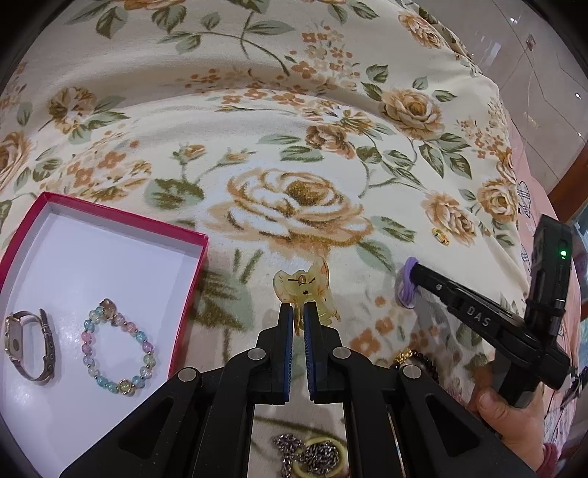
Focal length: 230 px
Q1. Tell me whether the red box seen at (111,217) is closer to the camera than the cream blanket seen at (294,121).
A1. yep

